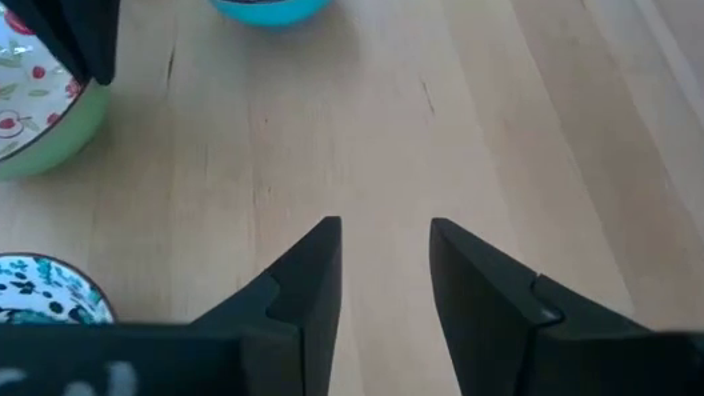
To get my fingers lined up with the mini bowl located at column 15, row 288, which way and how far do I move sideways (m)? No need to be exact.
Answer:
0.16 m to the left.
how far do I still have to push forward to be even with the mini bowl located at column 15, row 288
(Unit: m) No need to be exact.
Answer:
0.07 m.
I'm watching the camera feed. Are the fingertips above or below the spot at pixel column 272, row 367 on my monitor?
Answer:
Above.
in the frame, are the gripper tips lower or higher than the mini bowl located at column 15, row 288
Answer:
Higher.
